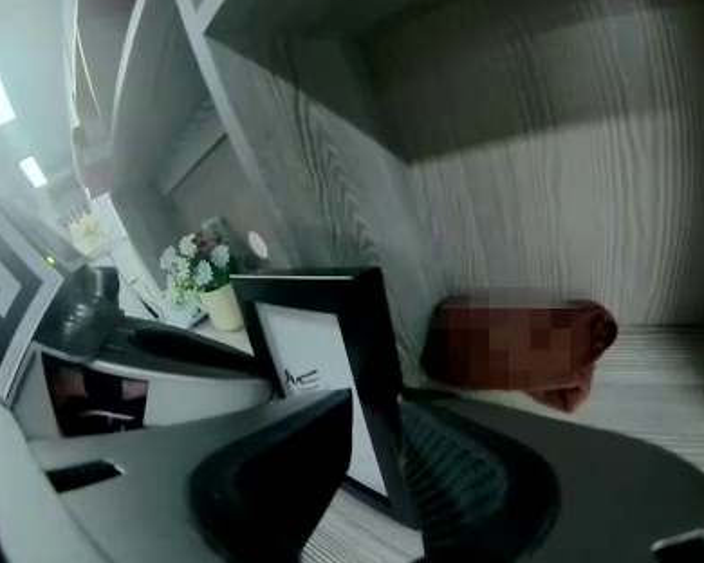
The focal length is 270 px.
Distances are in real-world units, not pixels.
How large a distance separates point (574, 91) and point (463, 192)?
10.7cm

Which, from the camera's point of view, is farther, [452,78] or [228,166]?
[228,166]

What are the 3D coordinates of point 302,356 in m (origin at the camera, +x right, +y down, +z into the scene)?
(-0.025, 0.038, 0.134)

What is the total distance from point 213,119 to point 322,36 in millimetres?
246

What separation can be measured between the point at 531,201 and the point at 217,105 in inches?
8.04

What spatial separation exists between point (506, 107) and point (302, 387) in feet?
0.698

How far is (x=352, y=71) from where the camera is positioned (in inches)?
6.21

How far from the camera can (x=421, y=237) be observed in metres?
0.225

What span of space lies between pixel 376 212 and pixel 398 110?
3.44 inches

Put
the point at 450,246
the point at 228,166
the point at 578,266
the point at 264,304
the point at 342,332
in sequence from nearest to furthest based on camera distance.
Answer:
the point at 342,332, the point at 264,304, the point at 578,266, the point at 450,246, the point at 228,166

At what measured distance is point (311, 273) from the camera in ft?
0.381

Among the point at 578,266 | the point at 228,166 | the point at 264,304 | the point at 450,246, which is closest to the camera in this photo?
the point at 264,304

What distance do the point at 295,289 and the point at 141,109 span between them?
0.297m

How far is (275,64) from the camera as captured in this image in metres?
0.113

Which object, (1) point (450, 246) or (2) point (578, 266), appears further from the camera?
(1) point (450, 246)

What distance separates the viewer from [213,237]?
0.459m

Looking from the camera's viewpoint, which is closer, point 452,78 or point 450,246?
point 452,78

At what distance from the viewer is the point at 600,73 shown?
0.093m

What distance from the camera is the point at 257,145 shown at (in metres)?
0.111

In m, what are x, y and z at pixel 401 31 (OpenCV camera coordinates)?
(0.032, -0.178, 0.144)

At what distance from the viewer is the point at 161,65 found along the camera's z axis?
6.63 inches

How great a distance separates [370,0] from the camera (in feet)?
0.341

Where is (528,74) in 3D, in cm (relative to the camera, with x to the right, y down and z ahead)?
(10.9, -12.8, 11.9)
